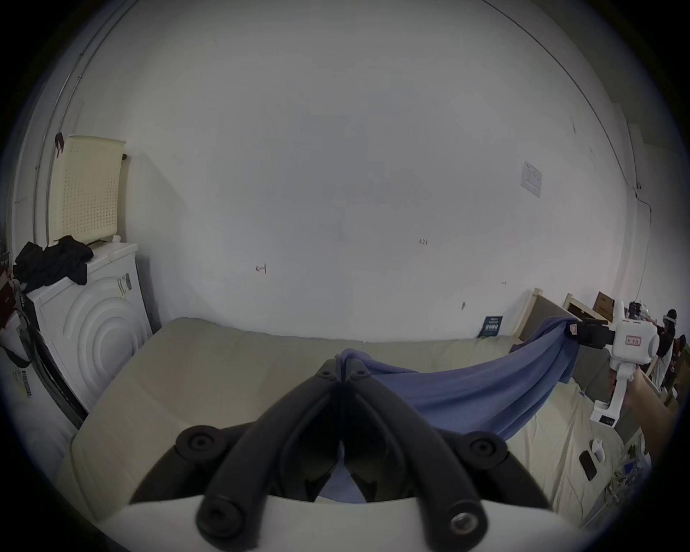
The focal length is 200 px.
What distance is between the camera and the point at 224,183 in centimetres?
64.2

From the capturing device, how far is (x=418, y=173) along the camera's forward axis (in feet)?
2.33

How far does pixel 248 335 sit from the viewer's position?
2.482 feet

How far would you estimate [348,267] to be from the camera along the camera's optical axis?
2.632 ft

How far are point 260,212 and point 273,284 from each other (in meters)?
0.29

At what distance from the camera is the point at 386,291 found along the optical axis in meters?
0.85

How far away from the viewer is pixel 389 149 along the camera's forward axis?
66.9 centimetres

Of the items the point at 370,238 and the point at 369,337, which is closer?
the point at 370,238

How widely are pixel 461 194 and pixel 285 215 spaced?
2.446 ft

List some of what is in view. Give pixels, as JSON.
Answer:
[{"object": "washing machine", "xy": [89, 317]}, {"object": "phone", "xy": [588, 465]}]

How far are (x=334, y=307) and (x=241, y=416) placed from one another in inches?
21.73

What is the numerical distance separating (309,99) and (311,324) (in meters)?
0.93

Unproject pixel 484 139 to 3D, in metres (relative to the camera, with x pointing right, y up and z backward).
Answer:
(0.661, 0.648, -0.670)

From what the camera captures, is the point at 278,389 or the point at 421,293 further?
the point at 421,293

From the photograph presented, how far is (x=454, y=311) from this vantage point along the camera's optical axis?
94.1cm

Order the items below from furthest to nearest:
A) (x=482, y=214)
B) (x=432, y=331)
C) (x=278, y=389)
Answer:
(x=432, y=331)
(x=482, y=214)
(x=278, y=389)

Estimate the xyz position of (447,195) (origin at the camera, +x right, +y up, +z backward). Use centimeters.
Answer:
(43.2, 34.3, -75.0)

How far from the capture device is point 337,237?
762 millimetres
